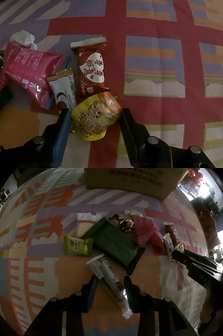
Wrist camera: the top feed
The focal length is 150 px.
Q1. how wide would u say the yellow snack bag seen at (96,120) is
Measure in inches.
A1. 1.7 inches

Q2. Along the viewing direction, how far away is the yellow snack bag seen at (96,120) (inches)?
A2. 4.4 inches

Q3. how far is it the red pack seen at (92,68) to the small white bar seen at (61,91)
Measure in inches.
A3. 1.4 inches

